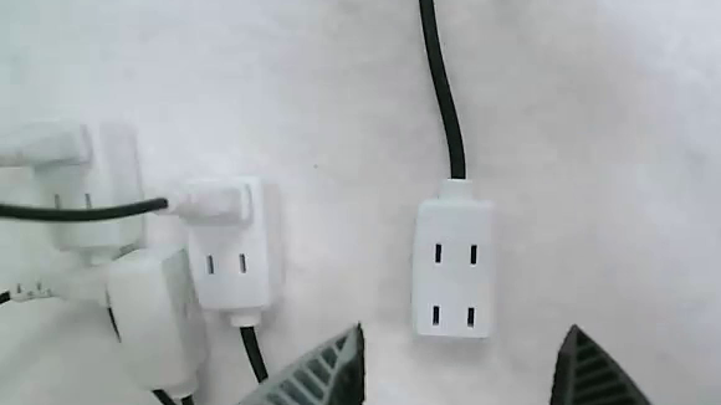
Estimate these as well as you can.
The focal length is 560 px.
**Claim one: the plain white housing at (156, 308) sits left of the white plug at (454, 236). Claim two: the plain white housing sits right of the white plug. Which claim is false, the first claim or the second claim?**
the second claim

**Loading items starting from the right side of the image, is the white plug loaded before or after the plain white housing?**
before

